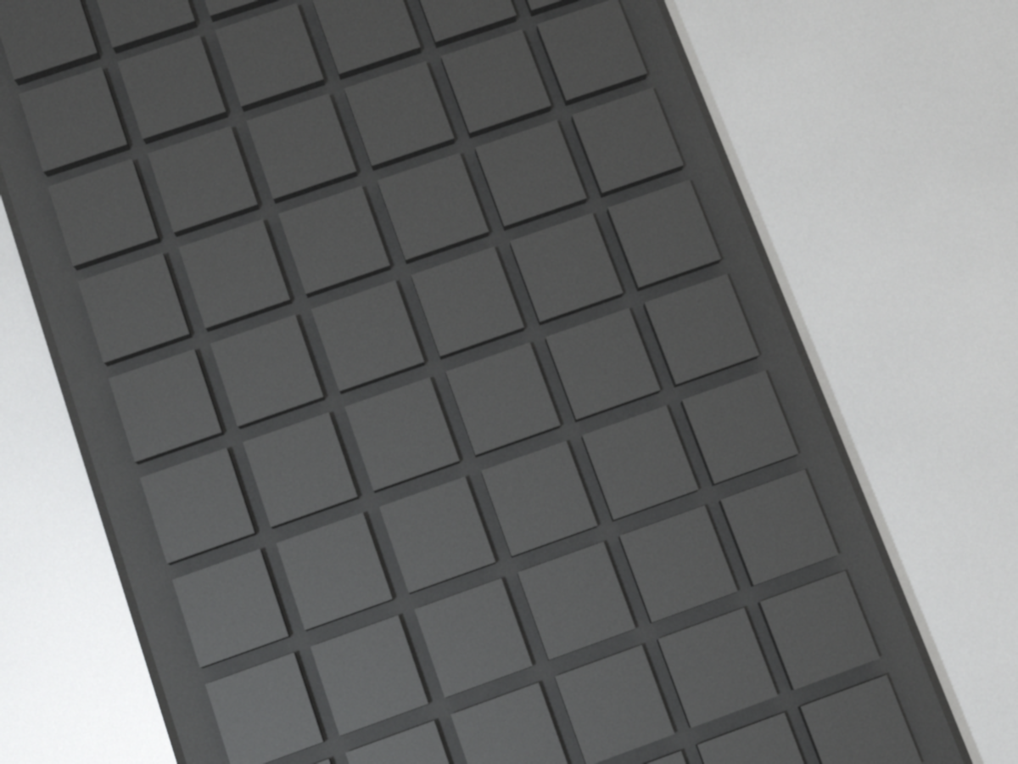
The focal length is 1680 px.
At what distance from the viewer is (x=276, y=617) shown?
0.291m

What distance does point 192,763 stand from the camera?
0.948 feet

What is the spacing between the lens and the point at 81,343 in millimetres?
304

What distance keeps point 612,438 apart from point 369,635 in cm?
5.5

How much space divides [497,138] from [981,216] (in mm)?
96

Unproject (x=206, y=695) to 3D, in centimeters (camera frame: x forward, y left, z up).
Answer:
(29.1, 5.2, -5.4)

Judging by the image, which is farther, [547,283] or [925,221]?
[925,221]

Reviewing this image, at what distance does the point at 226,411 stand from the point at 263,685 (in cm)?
4.9

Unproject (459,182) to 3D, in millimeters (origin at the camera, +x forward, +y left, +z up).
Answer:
(308, 9, 36)

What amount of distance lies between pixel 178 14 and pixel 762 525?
143 millimetres

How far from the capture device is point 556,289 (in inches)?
11.96

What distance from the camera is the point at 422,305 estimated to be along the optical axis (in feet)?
0.994

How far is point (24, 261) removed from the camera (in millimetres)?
309

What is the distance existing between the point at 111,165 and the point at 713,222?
0.112 meters

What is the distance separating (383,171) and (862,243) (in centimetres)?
9.3

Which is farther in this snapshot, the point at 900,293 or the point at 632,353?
the point at 900,293

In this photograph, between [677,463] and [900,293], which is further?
[900,293]

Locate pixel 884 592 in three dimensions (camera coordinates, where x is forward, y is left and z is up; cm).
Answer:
(29.6, -6.6, -3.7)

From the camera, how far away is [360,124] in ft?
1.017

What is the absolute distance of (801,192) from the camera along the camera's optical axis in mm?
326

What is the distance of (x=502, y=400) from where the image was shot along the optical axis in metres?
0.300
